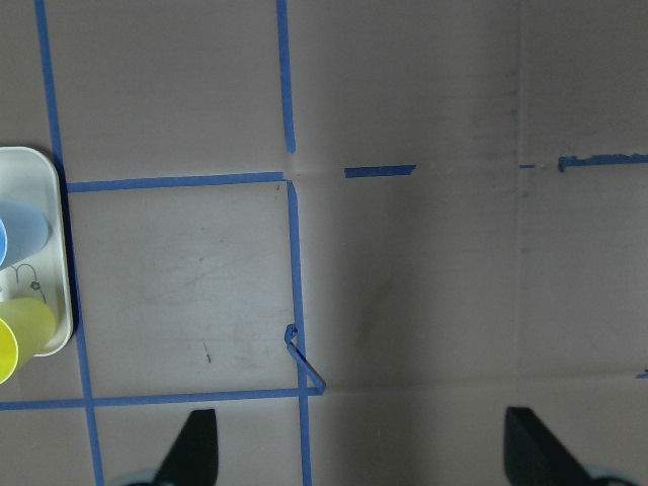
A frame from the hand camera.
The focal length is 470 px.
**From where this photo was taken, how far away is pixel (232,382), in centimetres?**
52.4 cm.

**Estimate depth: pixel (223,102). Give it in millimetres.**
479 mm.

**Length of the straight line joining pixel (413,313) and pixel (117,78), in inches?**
15.5 in.

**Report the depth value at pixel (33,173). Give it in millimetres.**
485 mm.

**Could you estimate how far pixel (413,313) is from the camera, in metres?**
0.513 m.

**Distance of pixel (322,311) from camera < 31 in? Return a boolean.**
True

